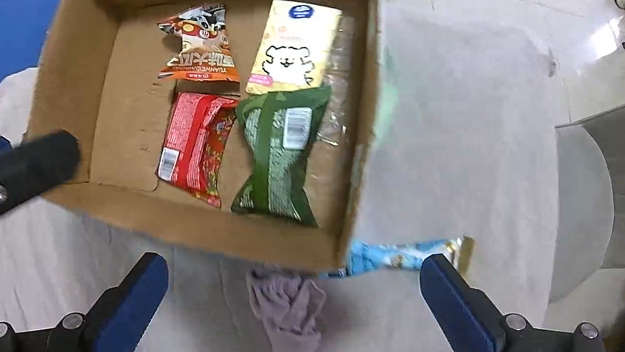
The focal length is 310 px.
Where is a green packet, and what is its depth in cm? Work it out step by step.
Location: (281, 154)
Edge pixels: (270, 216), (285, 91)
Apparent size = √((285 − 270)² + (216 − 91)²) = 126 px
Real size ≈ 10.3 cm
Depth = focal length × real size ÷ apparent size = 310 × 10.3 ÷ 126 = 25.3 cm
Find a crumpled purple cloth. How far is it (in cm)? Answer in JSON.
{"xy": [290, 315], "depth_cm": 27.7}
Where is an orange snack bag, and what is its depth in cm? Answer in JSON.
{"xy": [199, 50], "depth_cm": 27.5}
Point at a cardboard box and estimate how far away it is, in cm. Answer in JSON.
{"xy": [216, 224], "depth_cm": 24.1}
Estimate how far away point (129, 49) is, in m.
0.32
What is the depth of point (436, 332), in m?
0.26
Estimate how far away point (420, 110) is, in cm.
27.9
